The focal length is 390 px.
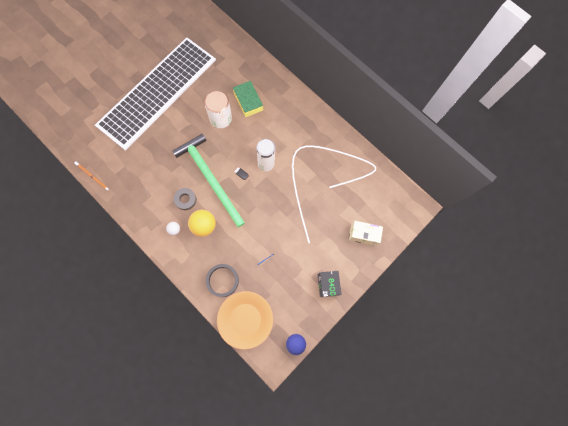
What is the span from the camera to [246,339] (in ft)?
3.596

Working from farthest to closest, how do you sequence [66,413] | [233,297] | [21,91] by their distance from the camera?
[66,413] → [21,91] → [233,297]

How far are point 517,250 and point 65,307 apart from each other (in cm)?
240.2

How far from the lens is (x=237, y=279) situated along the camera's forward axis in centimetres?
112.3

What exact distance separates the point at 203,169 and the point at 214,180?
5.1 centimetres

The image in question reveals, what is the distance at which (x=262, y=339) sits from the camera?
1089mm

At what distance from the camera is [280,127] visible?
127.8 cm

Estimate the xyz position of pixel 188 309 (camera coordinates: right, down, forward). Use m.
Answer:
(-0.486, 0.490, 1.974)

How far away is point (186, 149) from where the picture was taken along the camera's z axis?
122.1 centimetres

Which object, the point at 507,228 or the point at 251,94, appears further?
the point at 507,228

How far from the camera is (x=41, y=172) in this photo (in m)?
2.126

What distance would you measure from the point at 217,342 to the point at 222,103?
1.254 m

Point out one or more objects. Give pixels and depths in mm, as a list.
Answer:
- plate (245, 320): 1114 mm
- keyboard (155, 94): 1272 mm
- can (265, 155): 1110 mm
- ball (172, 228): 1138 mm

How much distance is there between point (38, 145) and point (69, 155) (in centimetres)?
118.5

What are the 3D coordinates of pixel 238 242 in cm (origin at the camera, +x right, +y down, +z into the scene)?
(-13.7, 8.9, 117.5)

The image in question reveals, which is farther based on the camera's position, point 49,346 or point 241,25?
point 49,346

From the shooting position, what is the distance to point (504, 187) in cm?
221.5

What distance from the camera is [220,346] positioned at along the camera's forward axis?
76.21 inches
